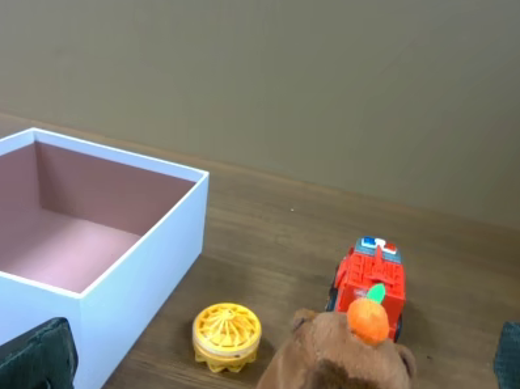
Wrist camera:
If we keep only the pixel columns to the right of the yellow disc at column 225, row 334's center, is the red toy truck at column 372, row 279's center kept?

yes

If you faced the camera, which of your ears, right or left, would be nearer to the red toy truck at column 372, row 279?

left

